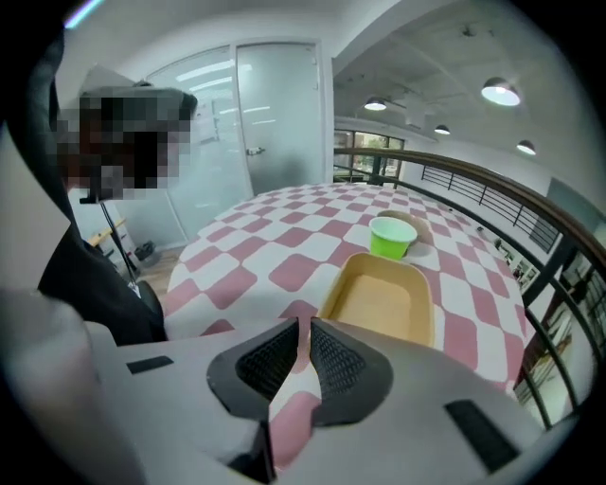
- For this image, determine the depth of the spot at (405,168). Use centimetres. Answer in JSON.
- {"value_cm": 489.4}
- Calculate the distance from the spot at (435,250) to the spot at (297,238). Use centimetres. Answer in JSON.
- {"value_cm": 33.3}
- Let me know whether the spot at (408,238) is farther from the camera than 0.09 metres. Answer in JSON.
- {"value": true}
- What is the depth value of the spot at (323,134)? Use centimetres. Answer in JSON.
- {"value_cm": 142.0}
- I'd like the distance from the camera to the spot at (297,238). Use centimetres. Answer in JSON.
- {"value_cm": 33.2}
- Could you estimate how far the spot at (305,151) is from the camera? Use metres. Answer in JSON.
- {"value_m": 1.544}
